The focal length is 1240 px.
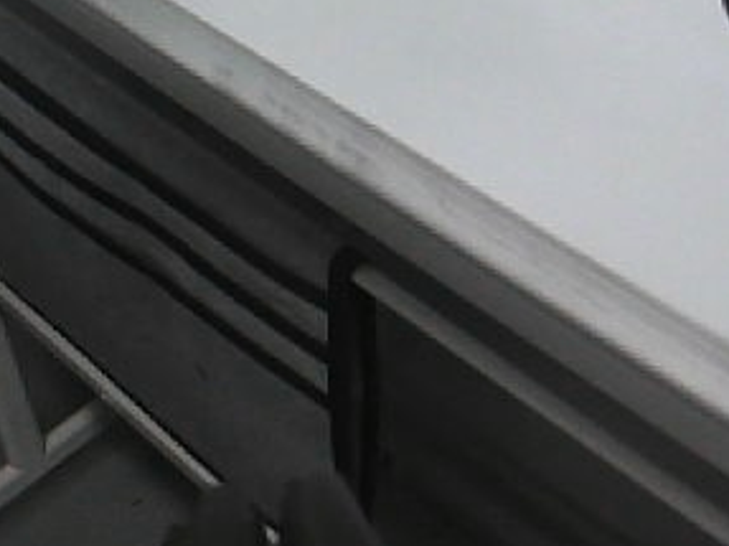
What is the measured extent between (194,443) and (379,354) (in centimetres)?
24.6

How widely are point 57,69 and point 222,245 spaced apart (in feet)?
0.427

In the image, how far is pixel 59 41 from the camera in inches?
23.74

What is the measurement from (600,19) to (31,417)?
2.955ft

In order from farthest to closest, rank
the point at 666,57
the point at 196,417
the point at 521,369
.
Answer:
the point at 196,417 > the point at 521,369 > the point at 666,57

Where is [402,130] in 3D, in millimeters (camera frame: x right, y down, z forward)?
(12, -46, 404)

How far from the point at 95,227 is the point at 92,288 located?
7.8 centimetres

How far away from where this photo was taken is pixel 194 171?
57.3cm

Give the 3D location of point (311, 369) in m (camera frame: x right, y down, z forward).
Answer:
(-0.026, 0.046, 0.598)

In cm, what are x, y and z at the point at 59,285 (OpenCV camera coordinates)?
(-19.9, 0.8, 80.1)

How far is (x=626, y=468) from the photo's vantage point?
46.3cm

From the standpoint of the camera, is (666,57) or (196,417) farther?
(196,417)

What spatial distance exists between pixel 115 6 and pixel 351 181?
0.423 ft

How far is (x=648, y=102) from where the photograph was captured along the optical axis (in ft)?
1.172

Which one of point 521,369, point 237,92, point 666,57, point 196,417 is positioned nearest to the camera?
point 666,57

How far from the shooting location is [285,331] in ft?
1.943

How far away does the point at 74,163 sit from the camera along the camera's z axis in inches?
26.14

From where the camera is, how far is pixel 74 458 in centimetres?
130.1

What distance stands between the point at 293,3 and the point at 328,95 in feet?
0.116

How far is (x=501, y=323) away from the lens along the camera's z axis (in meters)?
0.461

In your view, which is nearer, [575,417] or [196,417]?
[575,417]

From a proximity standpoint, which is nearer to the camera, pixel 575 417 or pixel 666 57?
pixel 666 57

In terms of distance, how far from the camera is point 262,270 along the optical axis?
0.574 m
